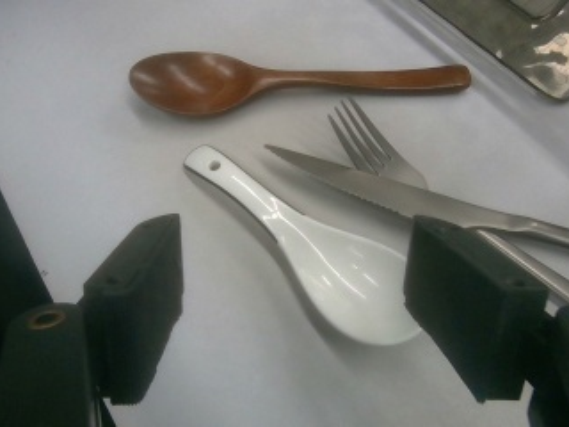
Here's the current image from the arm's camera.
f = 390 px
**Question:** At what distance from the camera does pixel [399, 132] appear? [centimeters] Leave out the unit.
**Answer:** 21.0

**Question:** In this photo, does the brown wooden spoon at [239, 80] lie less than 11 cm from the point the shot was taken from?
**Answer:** no

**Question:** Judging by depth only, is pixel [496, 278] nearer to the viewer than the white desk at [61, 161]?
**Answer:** yes

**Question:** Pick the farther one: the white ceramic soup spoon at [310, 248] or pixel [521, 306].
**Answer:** white ceramic soup spoon at [310, 248]

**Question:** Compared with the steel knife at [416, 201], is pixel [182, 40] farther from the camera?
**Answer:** yes

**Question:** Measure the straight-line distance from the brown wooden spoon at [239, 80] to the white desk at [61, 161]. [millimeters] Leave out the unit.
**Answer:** 104

